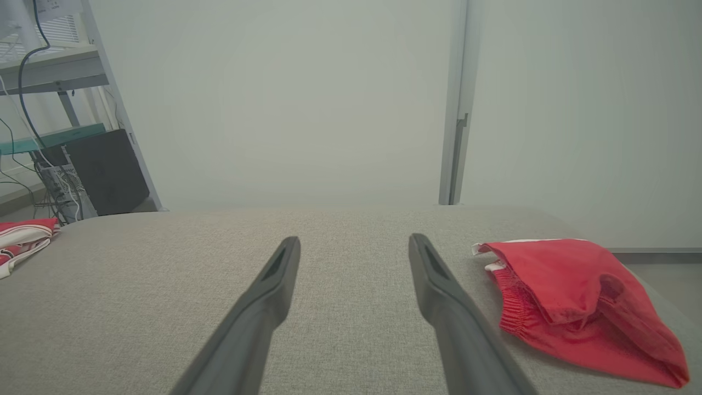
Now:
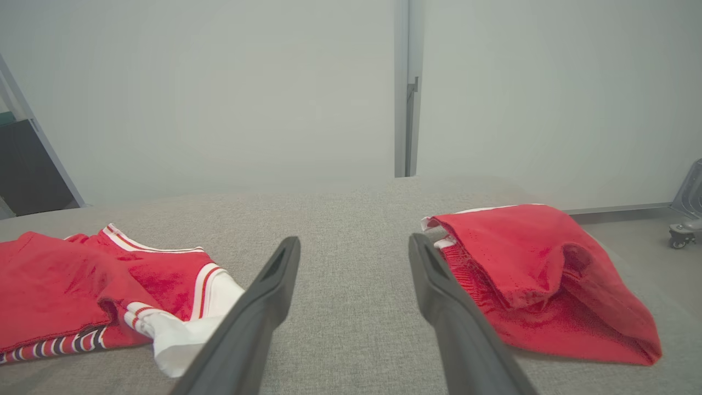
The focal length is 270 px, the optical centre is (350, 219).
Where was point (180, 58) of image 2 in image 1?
[259, 91]
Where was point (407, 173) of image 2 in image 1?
[450, 201]
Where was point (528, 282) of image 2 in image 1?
[569, 303]
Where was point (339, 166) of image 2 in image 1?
[386, 190]
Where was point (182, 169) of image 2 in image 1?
[247, 184]
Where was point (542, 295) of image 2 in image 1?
[580, 314]
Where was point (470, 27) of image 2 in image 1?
[521, 69]
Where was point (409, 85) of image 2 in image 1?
[459, 121]
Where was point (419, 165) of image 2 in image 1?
[463, 194]
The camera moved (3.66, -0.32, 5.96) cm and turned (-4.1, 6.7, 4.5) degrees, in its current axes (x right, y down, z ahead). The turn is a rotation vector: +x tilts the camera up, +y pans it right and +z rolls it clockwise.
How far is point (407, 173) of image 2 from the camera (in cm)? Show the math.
Same point in image 1: (450, 201)
Lens distortion: small
With the camera's turn undone = (450, 201) rotated by (4.1, -6.7, -4.5) degrees = (414, 176)
Parallax in x = 414 - 407 = 7 px, too small to triangulate
Estimated depth ≈ 81.3 cm
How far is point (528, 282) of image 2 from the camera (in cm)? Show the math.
Same point in image 1: (569, 303)
Lens distortion: small
With the camera's turn undone = (569, 303) rotated by (4.1, -6.7, -4.5) degrees = (522, 262)
Parallax in y = 262 - 282 = -20 px
Pixels from centre = 262 - 219 = 43 px
Depth = (focal length · move down - pixels from centre · move ahead) / parallax = (270 · (-0.32) - 43 · 5.96) / (-20) = (-86.4 - 256.28) / (-20) = -342.68 / (-20) = 17.1 cm
